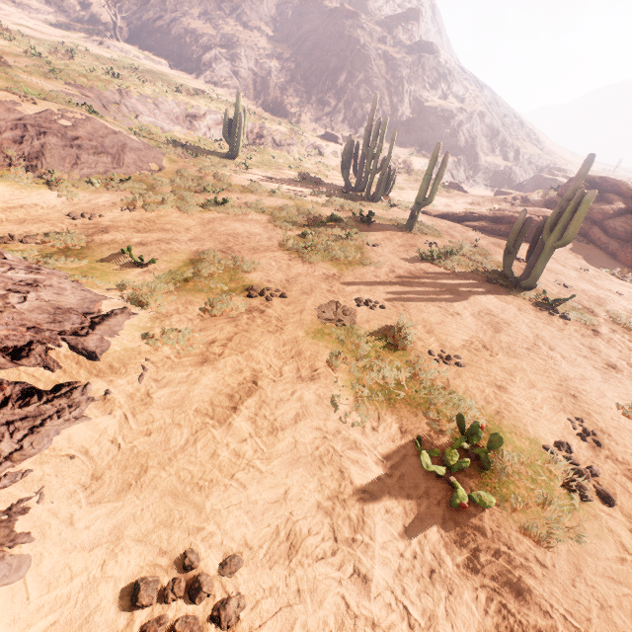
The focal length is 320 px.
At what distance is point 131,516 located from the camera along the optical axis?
271cm

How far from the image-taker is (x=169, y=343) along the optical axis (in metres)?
4.61

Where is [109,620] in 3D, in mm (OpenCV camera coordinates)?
(-1421, 2092, 2170)

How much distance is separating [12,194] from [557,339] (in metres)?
15.4

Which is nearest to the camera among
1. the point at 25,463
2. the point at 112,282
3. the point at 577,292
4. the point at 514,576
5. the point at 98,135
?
the point at 25,463

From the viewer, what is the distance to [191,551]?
257 centimetres

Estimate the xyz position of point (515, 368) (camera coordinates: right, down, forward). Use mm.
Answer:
(3780, 999, 5973)

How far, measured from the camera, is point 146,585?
7.57 feet

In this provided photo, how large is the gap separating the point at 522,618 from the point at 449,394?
8.33 feet

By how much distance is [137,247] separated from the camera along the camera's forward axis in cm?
771

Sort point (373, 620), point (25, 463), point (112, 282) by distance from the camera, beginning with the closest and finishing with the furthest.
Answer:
point (373, 620)
point (25, 463)
point (112, 282)

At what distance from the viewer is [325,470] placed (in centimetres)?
348

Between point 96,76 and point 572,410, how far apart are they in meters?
32.7

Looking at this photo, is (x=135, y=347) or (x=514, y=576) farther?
(x=135, y=347)

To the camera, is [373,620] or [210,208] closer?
[373,620]

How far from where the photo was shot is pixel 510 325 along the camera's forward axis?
7.55 m

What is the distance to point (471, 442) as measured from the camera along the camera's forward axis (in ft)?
13.1

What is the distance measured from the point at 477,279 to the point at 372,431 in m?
8.00

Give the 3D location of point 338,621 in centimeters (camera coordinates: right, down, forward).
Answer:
(17, 234, 242)

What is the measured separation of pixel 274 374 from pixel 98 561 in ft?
8.84

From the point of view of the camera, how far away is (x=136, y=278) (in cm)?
634

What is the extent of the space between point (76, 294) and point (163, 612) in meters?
4.03
